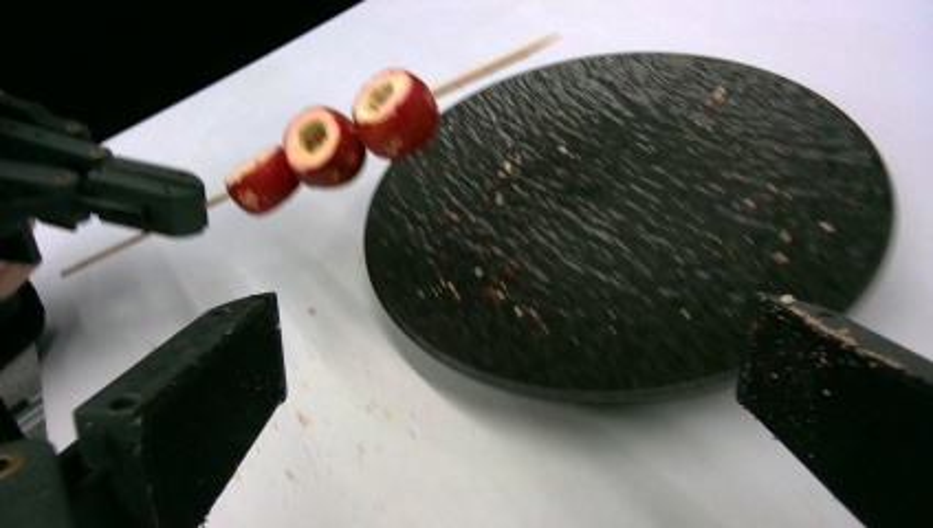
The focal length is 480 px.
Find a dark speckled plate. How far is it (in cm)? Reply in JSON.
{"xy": [639, 188], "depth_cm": 21.5}
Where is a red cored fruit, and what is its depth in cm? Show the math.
Pixel: (397, 115)
Edge pixels: (357, 130), (432, 93)
Size in the image = √((432 - 357)² + (130 - 93)²) = 84 px
True size ≈ 2.9 cm
Distance from the camera = focal length · true size / size in the image = 480 · 2.9 / 84 = 16.6 cm
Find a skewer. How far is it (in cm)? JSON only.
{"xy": [487, 69], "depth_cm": 34.2}
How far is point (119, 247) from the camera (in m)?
0.317
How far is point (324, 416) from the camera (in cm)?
19.2
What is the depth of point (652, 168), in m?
0.220
